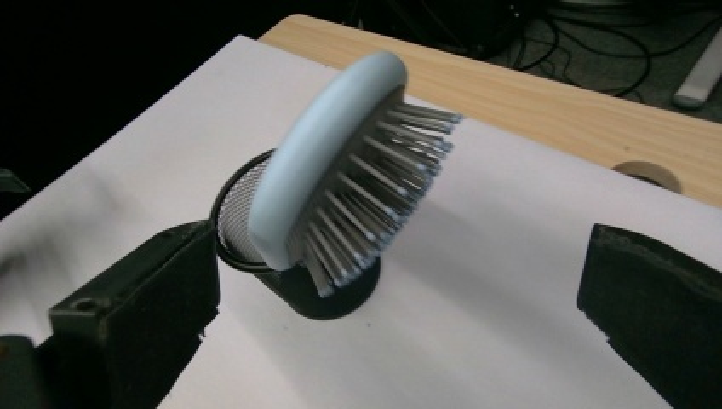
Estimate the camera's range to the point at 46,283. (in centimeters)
37.9 cm or so.
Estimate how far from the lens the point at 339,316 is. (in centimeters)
Roughly 26.9 cm.
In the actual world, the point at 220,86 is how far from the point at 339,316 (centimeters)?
Looks like 37.4 cm.
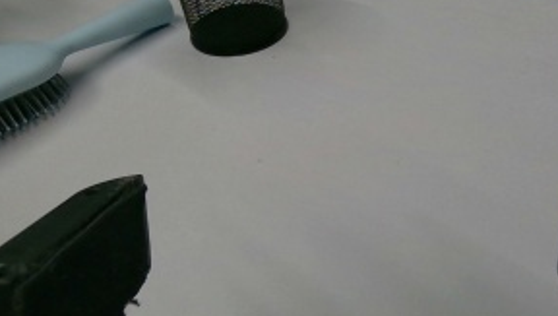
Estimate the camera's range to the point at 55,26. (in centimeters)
42.4 cm or so.
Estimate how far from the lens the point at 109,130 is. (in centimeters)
Roughly 28.7 cm.
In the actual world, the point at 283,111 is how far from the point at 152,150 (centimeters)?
Looks like 8.6 cm.
